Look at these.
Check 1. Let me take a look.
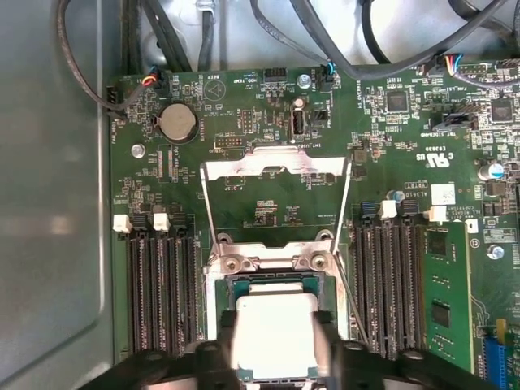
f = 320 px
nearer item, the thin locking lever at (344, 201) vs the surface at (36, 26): surface at (36, 26)
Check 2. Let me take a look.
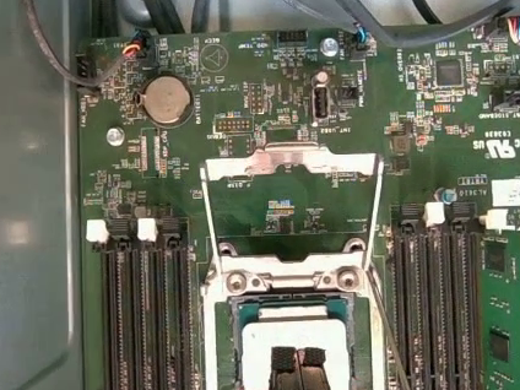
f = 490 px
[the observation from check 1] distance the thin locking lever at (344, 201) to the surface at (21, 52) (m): 0.16
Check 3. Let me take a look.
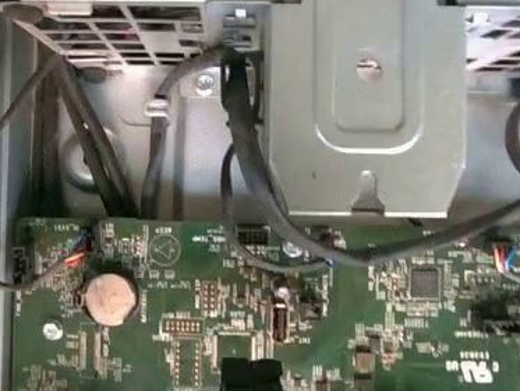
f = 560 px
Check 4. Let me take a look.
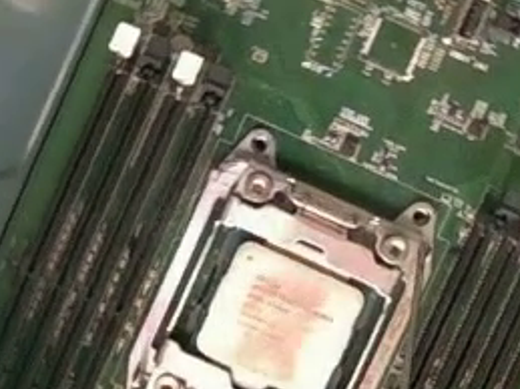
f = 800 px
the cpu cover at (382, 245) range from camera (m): 0.25
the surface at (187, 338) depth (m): 0.25
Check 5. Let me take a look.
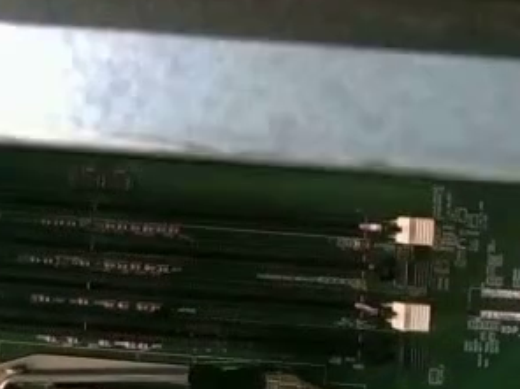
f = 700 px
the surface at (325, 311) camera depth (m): 0.19
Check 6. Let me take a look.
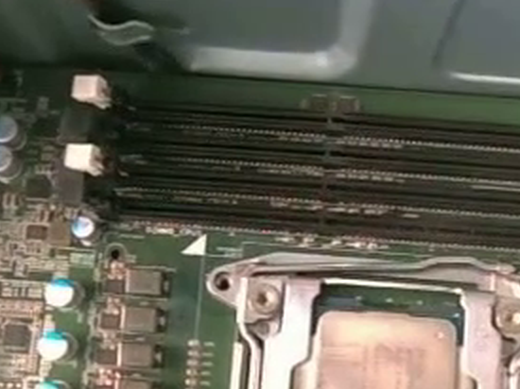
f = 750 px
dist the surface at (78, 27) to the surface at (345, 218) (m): 0.09
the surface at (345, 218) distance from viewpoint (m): 0.22
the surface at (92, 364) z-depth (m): 0.21
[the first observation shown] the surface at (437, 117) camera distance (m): 0.18
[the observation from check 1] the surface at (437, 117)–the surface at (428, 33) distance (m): 0.06
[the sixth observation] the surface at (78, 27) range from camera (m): 0.22
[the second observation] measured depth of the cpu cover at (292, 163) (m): 0.21
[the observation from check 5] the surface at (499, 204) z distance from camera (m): 0.20
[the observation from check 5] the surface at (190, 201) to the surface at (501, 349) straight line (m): 0.09
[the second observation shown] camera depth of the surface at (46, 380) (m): 0.18
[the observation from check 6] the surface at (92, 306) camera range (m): 0.22
